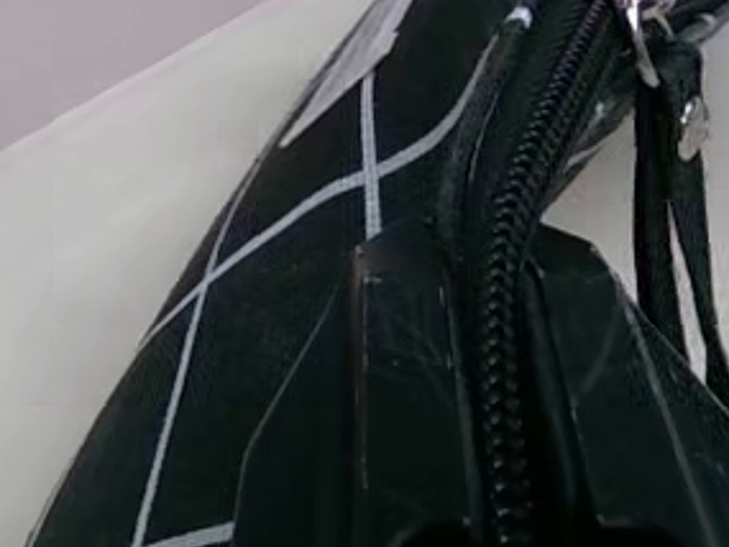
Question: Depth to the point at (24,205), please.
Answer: approx. 0.257 meters

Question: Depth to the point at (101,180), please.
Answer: approx. 0.261 meters

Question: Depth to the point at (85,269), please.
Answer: approx. 0.233 meters

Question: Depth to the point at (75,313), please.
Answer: approx. 0.223 meters

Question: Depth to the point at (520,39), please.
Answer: approx. 0.109 meters

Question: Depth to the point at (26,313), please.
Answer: approx. 0.224 meters

